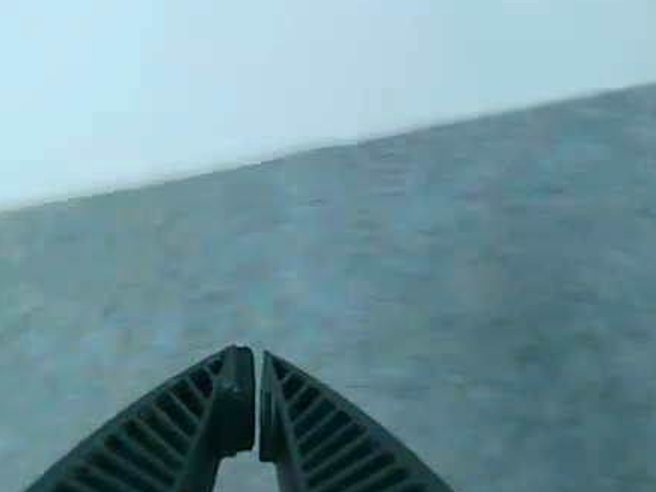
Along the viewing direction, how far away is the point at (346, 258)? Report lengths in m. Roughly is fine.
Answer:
0.42 m from the camera.
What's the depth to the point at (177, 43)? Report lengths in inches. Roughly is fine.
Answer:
Maybe 15 in.
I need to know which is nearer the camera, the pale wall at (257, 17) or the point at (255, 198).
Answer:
The nearer one is the pale wall at (257, 17).
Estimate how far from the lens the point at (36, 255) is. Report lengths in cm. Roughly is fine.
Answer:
43 cm or so.
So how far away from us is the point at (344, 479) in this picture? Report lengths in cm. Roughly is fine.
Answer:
Roughly 10 cm.
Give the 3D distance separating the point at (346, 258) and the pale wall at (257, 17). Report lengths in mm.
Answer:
About 148 mm, straight-line.
